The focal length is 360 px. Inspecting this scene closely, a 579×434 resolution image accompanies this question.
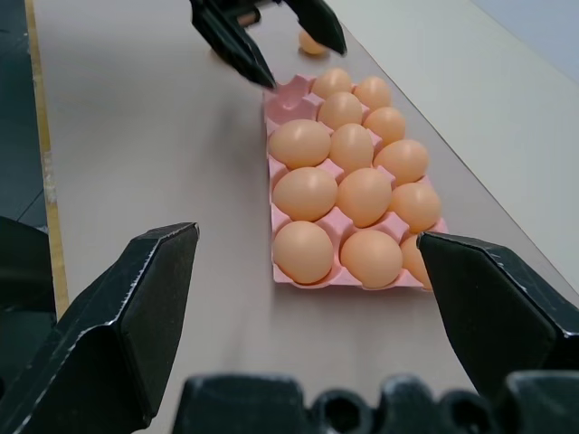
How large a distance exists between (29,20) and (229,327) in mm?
395

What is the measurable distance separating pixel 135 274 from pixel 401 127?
311mm

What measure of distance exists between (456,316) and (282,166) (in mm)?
204

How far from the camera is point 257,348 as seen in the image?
0.720 feet

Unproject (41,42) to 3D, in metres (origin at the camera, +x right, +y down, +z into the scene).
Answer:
(-0.244, -0.174, 0.354)

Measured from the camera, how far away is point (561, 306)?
61 mm

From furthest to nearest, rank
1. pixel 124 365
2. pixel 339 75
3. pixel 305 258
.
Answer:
pixel 339 75 → pixel 305 258 → pixel 124 365

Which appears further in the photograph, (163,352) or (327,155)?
(327,155)

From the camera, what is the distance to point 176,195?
0.277m

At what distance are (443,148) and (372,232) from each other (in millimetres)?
208

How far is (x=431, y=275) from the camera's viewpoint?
97mm

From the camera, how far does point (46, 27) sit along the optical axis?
37.3 cm

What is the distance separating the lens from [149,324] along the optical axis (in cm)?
6.6

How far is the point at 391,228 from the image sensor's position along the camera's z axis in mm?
263

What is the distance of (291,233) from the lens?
0.230 meters

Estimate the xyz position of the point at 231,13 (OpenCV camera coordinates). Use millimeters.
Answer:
(-37, -141, 246)

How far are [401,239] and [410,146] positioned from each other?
9.1 centimetres

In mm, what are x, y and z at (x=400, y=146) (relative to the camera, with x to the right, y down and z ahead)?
(100, -61, 308)

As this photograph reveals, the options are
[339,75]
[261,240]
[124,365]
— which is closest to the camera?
[124,365]

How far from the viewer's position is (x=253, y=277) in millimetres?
250

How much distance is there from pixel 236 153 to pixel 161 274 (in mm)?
259

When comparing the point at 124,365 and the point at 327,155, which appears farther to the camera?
the point at 327,155
